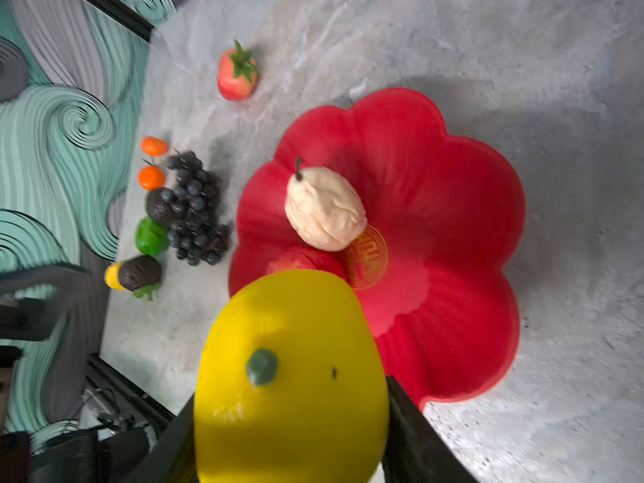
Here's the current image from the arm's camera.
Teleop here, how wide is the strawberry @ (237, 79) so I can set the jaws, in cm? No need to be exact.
5 cm.
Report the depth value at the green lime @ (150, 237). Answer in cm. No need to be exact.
45 cm.
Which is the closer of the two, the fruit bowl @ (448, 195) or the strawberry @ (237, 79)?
The fruit bowl.
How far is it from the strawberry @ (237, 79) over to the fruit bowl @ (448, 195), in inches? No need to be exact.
12 in.
